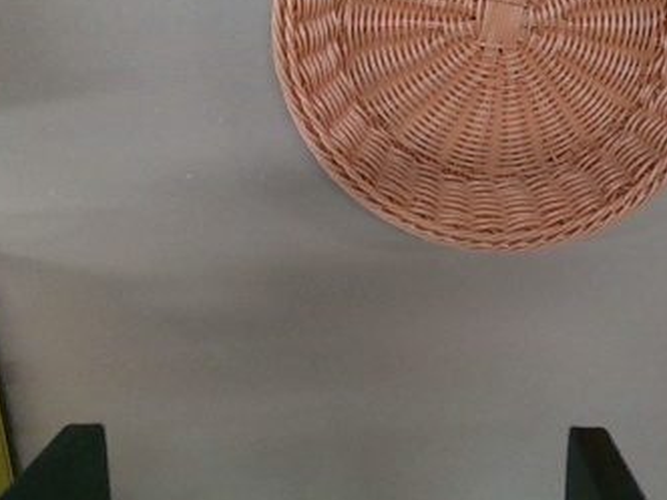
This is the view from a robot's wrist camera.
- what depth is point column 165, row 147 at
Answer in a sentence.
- Looking through the camera, point column 165, row 147 is about 57.3 centimetres away.
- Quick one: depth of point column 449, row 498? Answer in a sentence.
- The distance from the camera to point column 449, row 498 is 64.5 centimetres.
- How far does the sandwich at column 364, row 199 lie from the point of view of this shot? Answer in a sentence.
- I don't see any sandwich in this image.
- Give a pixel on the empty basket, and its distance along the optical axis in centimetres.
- column 509, row 9, 50.1 centimetres
